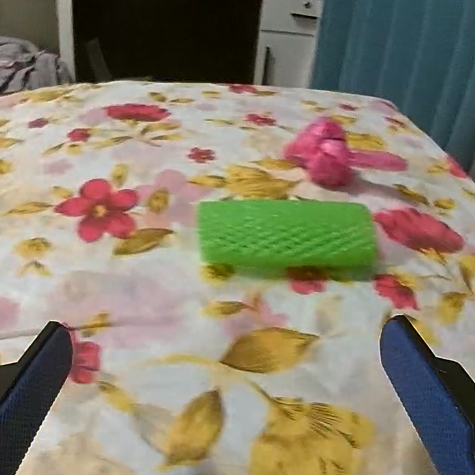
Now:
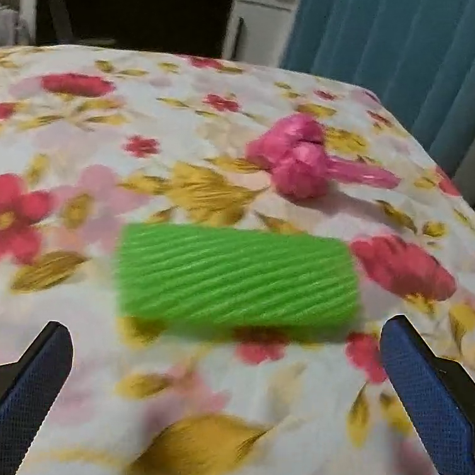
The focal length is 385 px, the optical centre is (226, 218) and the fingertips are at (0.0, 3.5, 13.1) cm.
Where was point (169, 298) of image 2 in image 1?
[238, 248]
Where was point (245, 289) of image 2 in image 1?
[293, 238]
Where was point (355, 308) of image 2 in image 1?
[379, 257]
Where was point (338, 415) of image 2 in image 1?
[371, 330]
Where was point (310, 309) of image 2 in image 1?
[342, 250]
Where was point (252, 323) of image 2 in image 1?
[301, 264]
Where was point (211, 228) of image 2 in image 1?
[264, 201]
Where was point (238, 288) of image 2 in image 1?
[288, 238]
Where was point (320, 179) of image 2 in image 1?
[345, 167]
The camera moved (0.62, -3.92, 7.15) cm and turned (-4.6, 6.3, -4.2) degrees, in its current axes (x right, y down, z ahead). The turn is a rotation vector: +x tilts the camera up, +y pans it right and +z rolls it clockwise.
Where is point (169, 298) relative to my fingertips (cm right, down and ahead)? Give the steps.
In image 1: (238, 248)
Lens distortion: small
Without the rotation = (238, 248) rotated by (4.6, -6.3, 4.2) degrees = (195, 216)
Disparity in y = 216 - 298 = -82 px
Pixels from centre = 216 - 218 = -2 px
Depth = (focal length × move down - pixels from centre × move ahead) / disparity = (385 × (-3.92) - (-2) × 7.15) / (-82) = (-1509.2 - (-14.3)) / (-82) = -1494.9 / (-82) = 18.2 cm
Right of the camera = (x - centre x) × depth / focal length = (169 - 226) × 18.2 / 385 = -2.7 cm
Down from the camera = (y - centre y) × depth / focal length = (298 - 218) × 18.2 / 385 = 3.8 cm
From the fingertips = (right, down, depth) - fingertips = (-2.7, 3.8, 18.2) - (0.0, 3.5, 13.1) = (-2.7, 0.3, 5.1) cm
Between the fingers? no
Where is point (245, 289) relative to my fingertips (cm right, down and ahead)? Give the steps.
In image 1: (293, 238)
Lens distortion: small
Without the rotation = (293, 238) rotated by (4.6, -6.3, 4.2) degrees = (249, 210)
Disparity in y = 210 - 289 = -79 px
Pixels from centre = 210 - 218 = -8 px
Depth = (focal length × move down - pixels from centre × move ahead) / disparity = (385 × (-3.92) - (-8) × 7.15) / (-79) = (-1509.2 - (-57.2)) / (-79) = -1452 / (-79) = 18.4 cm
Right of the camera = (x - centre x) × depth / focal length = (245 - 226) × 18.4 / 385 = 0.9 cm
Down from the camera = (y - centre y) × depth / focal length = (289 - 218) × 18.4 / 385 = 3.4 cm
From the fingertips = (right, down, depth) - fingertips = (0.9, 3.4, 18.4) - (0.0, 3.5, 13.1) = (0.9, -0.1, 5.3) cm
Between the fingers? no
